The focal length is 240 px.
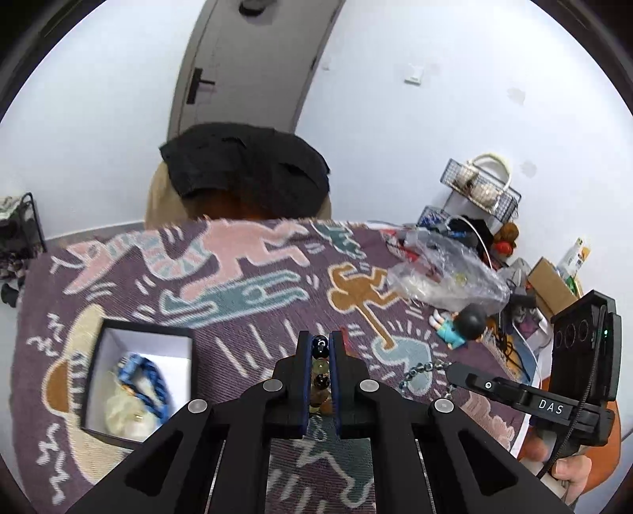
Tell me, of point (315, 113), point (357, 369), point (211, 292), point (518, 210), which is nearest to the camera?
point (357, 369)

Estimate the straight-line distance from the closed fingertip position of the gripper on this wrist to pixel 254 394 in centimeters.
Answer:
6.0

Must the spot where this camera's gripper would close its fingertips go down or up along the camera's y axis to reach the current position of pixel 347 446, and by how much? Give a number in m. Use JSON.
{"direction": "down", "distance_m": 0.147}

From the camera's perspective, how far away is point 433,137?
802 mm

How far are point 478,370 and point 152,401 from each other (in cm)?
29.1

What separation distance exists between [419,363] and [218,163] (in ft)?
1.874

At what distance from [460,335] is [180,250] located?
0.485 meters

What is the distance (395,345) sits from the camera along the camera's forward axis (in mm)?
347

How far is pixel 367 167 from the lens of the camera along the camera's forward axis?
1.114 m

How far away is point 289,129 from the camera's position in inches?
59.82

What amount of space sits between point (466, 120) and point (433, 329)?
82.4cm

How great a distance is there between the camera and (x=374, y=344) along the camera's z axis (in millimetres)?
337

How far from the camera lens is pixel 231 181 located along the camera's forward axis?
20.54 inches

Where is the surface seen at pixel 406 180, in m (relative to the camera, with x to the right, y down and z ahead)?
(0.385, -0.413, 0.957)

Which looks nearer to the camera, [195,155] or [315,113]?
[195,155]

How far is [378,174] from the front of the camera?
1.072 m

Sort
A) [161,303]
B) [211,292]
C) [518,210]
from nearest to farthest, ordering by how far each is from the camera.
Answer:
1. [161,303]
2. [211,292]
3. [518,210]

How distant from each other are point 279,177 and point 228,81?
1.094m

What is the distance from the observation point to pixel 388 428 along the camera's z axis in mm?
59

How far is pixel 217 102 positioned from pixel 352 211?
1.068 meters

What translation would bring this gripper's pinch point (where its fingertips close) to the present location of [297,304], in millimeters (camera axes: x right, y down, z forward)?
(-30, 9, 221)

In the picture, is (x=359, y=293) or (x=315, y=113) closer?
(x=359, y=293)

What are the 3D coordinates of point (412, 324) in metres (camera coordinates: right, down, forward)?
(0.164, 0.087, 0.397)

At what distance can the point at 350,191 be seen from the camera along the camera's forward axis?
1.234 meters

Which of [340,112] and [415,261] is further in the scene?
[340,112]

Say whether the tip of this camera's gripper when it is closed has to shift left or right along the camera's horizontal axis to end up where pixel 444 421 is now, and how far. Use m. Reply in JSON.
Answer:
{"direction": "right", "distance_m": 0.040}

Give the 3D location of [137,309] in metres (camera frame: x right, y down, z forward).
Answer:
(-0.233, 0.044, 0.247)
